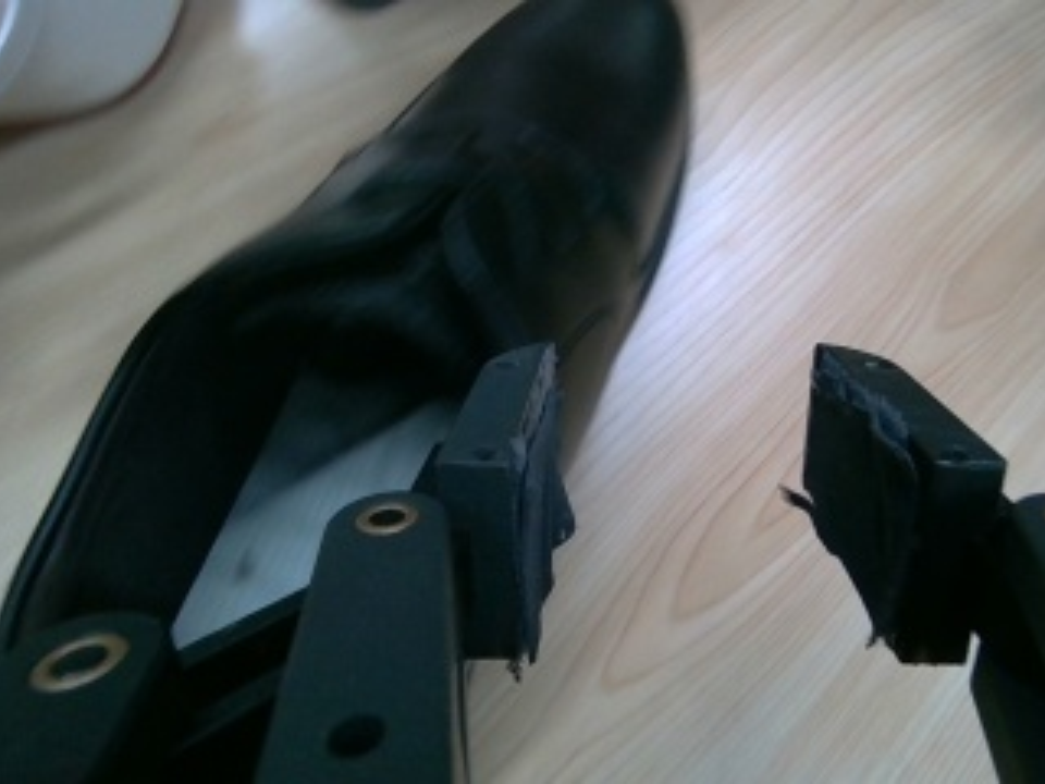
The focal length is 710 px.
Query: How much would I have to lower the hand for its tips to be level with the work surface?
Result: About 4.5 inches
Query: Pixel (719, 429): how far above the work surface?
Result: About 0.0 inches
